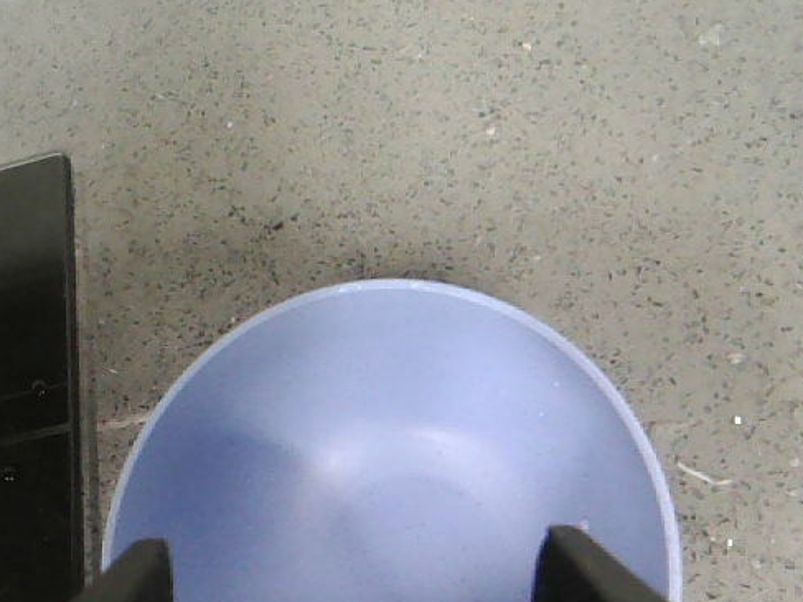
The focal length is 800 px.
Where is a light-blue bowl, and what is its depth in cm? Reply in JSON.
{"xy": [355, 475], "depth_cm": 28.2}
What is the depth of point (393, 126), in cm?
33.7
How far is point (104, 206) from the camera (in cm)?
35.8
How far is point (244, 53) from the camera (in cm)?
37.0
